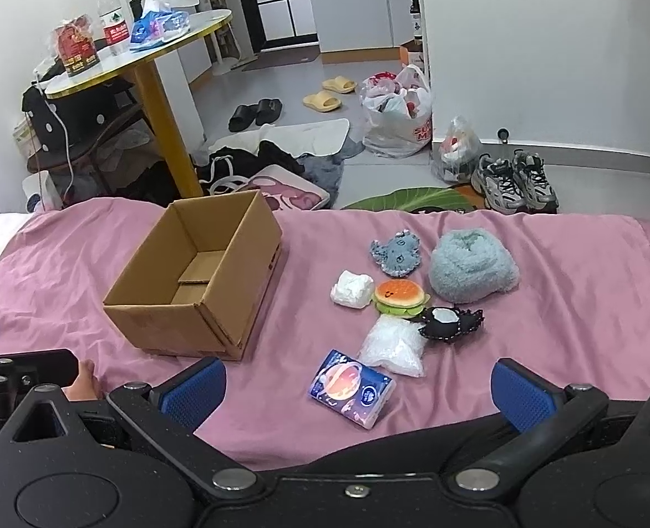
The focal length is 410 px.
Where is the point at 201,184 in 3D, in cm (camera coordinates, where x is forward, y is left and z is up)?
(142.5, 44.8, 28.1)

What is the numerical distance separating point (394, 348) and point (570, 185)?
4.005ft

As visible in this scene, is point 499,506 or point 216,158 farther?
point 216,158

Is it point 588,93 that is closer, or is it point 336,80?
point 588,93

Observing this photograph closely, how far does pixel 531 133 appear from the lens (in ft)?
4.344

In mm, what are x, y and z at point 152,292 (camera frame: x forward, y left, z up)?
(519, 231, -37)

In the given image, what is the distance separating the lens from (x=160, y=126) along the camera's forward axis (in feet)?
3.682

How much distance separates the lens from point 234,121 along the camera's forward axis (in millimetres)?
1974

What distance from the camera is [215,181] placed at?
145.2 centimetres

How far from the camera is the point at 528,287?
1.433 feet

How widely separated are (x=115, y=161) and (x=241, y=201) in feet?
4.578

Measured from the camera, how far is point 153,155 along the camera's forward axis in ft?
5.398

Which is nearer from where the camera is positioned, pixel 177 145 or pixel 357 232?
pixel 357 232

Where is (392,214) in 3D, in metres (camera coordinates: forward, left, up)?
(0.584, -0.097, 0.071)

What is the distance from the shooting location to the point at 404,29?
2211 millimetres

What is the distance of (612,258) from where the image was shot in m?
0.430

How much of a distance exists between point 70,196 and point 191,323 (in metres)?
1.331

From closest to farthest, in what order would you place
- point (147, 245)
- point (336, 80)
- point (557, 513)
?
point (557, 513) < point (147, 245) < point (336, 80)

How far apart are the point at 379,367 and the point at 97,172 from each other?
4.406 feet

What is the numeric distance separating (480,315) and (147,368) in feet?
1.305

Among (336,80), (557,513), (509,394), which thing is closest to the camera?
(557,513)

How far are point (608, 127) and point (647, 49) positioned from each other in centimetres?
35.1

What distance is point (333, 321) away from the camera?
1.565 feet
